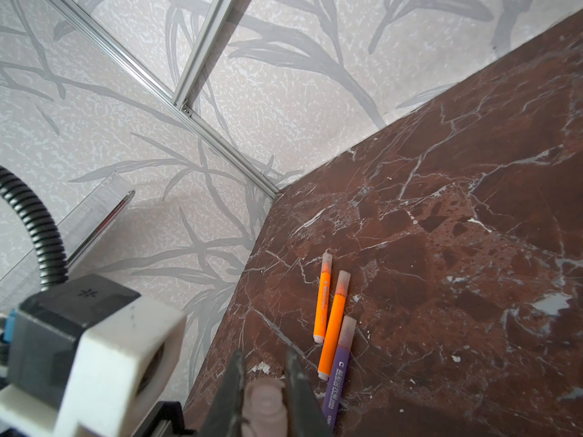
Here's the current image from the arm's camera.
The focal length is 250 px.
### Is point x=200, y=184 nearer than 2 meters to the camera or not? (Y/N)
Y.

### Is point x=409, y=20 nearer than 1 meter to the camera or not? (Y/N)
Y.

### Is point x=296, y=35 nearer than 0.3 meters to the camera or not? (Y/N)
N.

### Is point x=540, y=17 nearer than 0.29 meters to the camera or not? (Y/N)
N.

